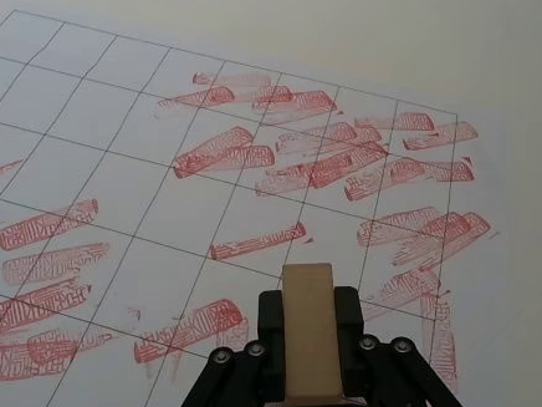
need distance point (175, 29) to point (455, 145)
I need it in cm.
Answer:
16.8 centimeters
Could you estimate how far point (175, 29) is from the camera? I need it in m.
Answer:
0.278 meters
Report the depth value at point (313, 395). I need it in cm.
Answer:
14.4 centimeters
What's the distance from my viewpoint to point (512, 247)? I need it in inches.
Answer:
8.7 inches
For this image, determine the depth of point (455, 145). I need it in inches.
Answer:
9.7 inches
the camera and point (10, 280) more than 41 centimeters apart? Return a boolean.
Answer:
false
